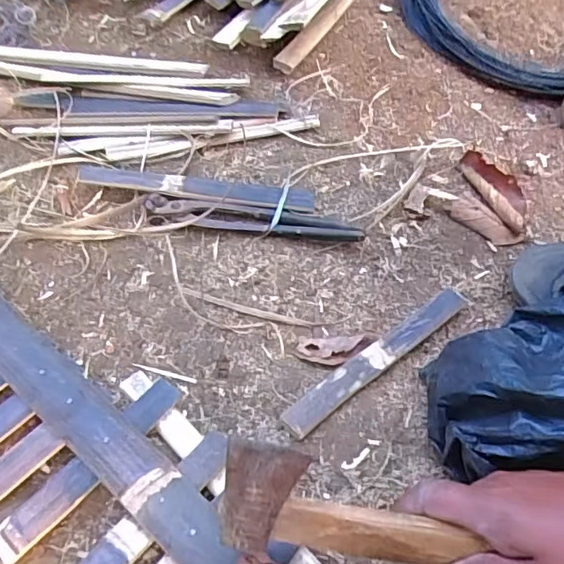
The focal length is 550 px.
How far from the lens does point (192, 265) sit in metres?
0.536

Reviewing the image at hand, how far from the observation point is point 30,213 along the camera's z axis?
0.564 m

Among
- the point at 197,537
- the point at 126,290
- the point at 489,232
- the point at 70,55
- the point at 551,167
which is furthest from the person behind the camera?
the point at 70,55

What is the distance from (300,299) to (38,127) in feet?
1.177

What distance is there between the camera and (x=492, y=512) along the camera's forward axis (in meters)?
0.307

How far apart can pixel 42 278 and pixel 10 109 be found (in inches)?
10.05

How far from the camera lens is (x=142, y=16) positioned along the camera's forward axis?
2.395 feet

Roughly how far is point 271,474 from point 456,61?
2.065 ft

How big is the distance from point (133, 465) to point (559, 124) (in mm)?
622

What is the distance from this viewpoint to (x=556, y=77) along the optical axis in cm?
72.9

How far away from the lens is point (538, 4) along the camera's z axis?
837 mm

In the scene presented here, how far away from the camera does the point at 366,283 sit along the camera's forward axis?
0.540 metres

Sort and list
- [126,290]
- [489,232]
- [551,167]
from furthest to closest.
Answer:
[551,167] → [489,232] → [126,290]

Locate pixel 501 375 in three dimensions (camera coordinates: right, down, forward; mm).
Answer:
(148, 63, 372)

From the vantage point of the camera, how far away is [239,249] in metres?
0.549

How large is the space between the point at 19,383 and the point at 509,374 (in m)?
0.367

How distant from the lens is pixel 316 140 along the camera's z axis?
639 millimetres

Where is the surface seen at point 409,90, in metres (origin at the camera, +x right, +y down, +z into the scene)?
(0.163, -0.246, 0.705)

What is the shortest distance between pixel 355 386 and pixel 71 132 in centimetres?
41.6

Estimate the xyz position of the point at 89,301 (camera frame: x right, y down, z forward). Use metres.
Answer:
(-0.180, 0.018, 0.517)

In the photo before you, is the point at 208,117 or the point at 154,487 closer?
the point at 154,487

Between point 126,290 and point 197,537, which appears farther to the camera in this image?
point 126,290

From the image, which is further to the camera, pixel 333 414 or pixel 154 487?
pixel 333 414
